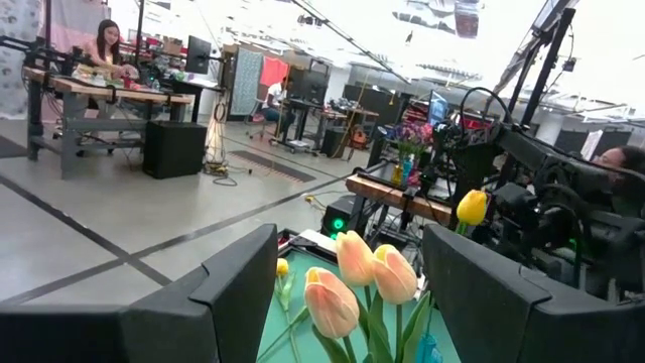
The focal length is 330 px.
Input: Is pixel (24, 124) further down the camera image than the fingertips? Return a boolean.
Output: False.
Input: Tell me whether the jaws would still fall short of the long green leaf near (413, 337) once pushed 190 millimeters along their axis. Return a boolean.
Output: false
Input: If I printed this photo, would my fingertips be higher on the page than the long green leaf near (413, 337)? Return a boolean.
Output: True.
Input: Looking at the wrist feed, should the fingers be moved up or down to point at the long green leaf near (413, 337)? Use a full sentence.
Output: In the gripper's camera frame, the direction toward the long green leaf near (413, 337) is down.
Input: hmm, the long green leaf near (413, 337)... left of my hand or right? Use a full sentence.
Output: To line up with the long green leaf near (413, 337), the gripper must shift right.
